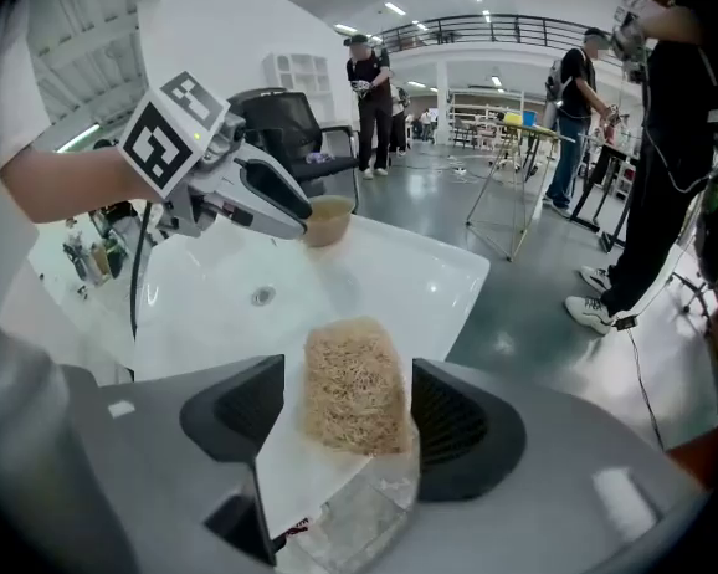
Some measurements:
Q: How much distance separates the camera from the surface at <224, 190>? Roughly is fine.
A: 13 cm
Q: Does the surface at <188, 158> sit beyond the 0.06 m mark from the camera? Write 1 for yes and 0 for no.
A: 1
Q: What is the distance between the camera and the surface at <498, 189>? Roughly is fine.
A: 160 cm
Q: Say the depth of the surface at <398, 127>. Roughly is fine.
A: 242 cm
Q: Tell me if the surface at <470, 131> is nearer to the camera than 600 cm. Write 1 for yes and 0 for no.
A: 1
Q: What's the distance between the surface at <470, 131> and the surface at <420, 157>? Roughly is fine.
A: 221 cm
